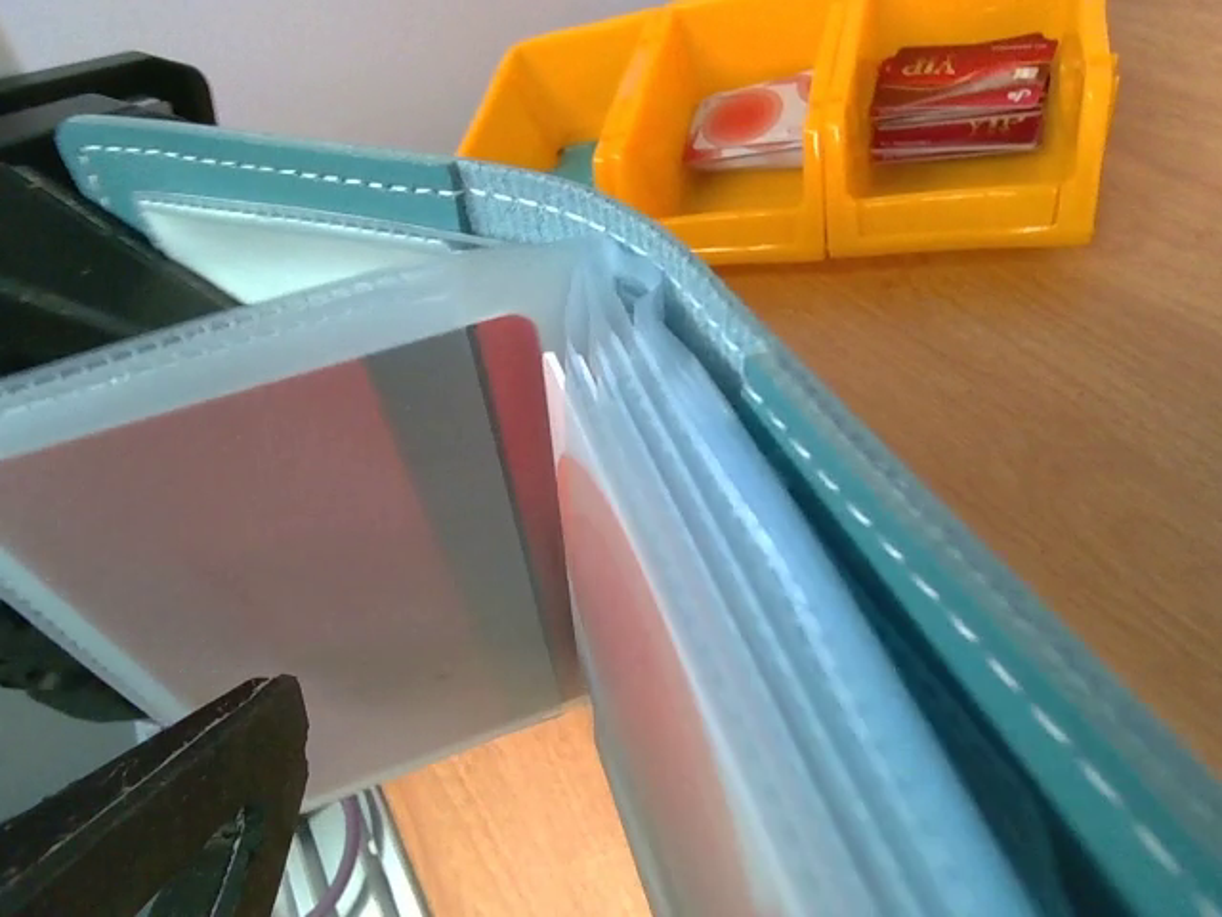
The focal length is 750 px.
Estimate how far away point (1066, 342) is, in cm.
34.8
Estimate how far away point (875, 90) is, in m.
0.438
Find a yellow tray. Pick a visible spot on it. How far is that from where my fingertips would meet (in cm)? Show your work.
Where the fingertips would meet: at (610, 719), depth ≈ 9.5 cm
Yellow tray: at (1012, 205), depth ≈ 35.1 cm
Forward = object depth − fingertip depth = 35.1 − 9.5 = 25.6 cm
Right of the fingertips ≈ 19.1 cm
Down from the fingertips ≈ -15.1 cm
Straight-line distance = √(forward² + right² + down²) = √(25.6² + 19.1² + (-15.1)²) = 35.3 cm
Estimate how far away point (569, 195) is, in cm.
7.8
